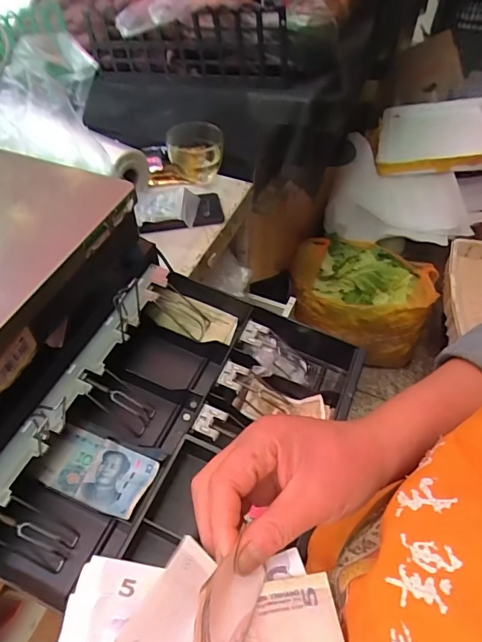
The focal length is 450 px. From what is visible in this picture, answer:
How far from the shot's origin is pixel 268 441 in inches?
9.87

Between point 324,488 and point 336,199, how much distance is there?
132.1 cm

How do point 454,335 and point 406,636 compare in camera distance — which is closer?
point 406,636

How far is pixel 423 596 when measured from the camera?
7.26 inches

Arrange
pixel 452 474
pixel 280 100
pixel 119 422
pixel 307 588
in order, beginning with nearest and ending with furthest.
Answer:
pixel 452 474, pixel 307 588, pixel 119 422, pixel 280 100

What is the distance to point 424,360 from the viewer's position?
1.666 m

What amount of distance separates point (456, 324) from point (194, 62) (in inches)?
39.00

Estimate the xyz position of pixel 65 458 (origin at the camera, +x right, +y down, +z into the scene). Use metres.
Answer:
(-0.190, 0.149, 0.485)

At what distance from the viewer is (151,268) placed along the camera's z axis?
582 millimetres

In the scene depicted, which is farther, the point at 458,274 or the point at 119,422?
the point at 458,274

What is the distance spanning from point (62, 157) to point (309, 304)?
36.57 inches

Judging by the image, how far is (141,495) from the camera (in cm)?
46.3

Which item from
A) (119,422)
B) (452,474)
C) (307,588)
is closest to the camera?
(452,474)

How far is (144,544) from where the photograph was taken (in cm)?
42.5

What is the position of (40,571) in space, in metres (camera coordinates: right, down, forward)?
(-0.186, 0.233, 0.416)

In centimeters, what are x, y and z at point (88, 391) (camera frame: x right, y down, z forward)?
(-16.3, 7.5, 47.9)

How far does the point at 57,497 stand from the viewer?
0.450 m

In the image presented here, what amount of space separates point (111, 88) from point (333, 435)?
0.835 meters

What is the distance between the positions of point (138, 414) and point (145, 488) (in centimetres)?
7.9

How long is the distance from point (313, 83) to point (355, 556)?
79.3cm

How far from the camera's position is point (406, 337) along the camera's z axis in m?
1.468

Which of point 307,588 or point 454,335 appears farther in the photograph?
point 454,335

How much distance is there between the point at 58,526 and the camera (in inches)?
17.30
